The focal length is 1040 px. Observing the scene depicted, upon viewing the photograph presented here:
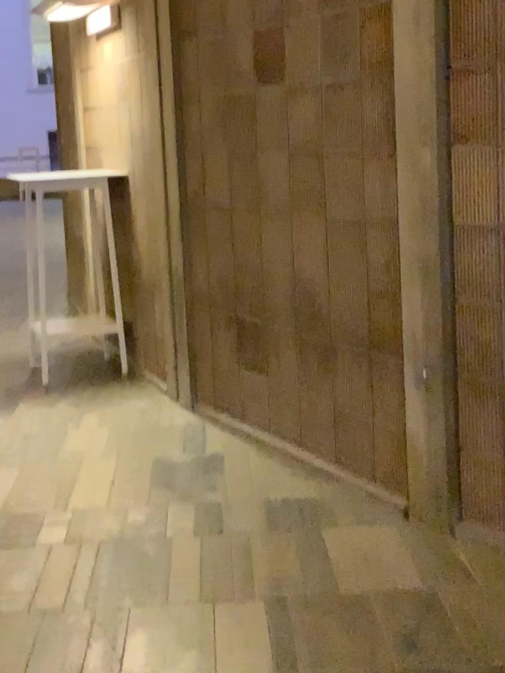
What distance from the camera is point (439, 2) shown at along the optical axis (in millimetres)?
3267

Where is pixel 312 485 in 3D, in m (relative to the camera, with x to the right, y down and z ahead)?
(0.24, 0.59, 4.25)

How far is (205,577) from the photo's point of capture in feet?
11.2

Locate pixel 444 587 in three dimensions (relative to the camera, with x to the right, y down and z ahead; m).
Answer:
(0.59, 0.76, 3.29)

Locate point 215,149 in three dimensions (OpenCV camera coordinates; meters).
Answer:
(-0.17, -0.84, 4.62)

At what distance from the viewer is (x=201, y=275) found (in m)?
4.94

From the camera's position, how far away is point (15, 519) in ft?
13.0

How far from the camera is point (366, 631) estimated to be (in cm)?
303

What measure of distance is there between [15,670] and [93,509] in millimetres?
1193

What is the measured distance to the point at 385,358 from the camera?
12.4 ft

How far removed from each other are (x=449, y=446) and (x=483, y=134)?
1.05 meters

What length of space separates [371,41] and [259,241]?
3.67 ft

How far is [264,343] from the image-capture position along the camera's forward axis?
4.51m

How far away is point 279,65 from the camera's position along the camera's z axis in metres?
4.08

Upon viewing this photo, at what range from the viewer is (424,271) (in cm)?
348
